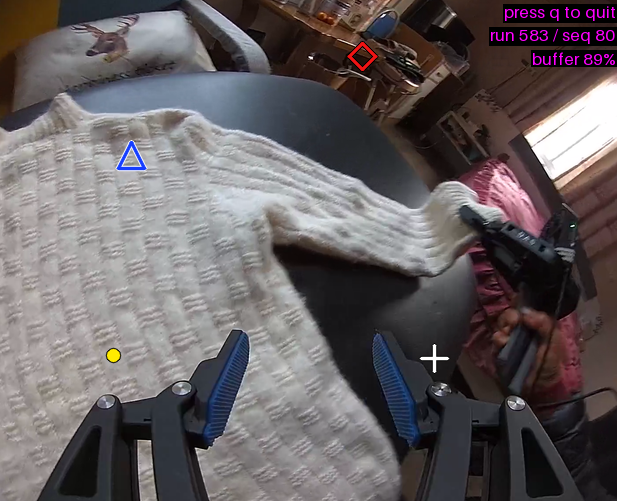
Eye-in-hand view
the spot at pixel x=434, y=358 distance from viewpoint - 28.1 centimeters
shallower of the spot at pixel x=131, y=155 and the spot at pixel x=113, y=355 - The spot at pixel x=113, y=355
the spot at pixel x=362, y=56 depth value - 101.5 centimeters
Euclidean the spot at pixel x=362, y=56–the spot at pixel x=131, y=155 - 123.8 centimeters
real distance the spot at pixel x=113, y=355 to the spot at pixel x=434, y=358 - 32.1 centimeters
